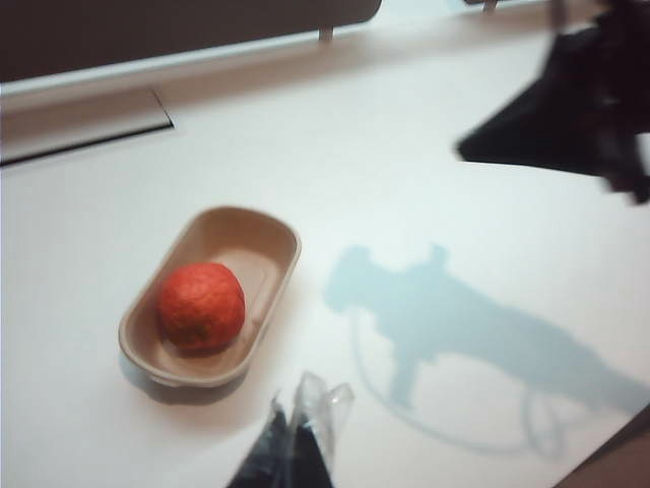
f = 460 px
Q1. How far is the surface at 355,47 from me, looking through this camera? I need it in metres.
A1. 0.816

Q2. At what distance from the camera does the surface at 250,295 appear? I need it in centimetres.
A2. 46.3

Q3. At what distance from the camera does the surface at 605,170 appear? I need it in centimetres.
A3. 22.8

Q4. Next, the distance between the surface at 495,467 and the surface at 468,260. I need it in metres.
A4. 0.222

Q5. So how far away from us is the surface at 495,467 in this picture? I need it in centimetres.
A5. 38.9

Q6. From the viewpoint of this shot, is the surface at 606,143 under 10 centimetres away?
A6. No

